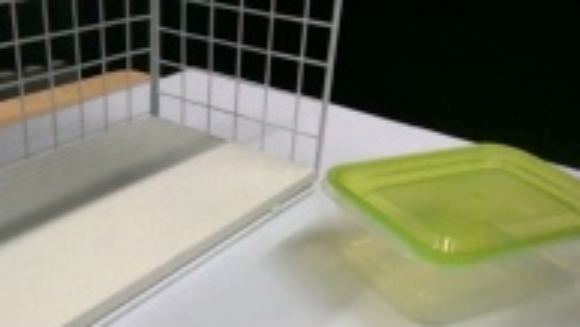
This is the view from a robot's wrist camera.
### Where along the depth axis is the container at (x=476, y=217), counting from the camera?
About 14 inches

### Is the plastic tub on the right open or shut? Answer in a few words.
Shut, with its lid on

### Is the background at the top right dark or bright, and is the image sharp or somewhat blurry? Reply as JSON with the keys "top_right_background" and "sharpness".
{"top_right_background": "dark", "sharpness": "somewhat blurry"}

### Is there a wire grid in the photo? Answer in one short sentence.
Yes, a wire grid stands on the left side.

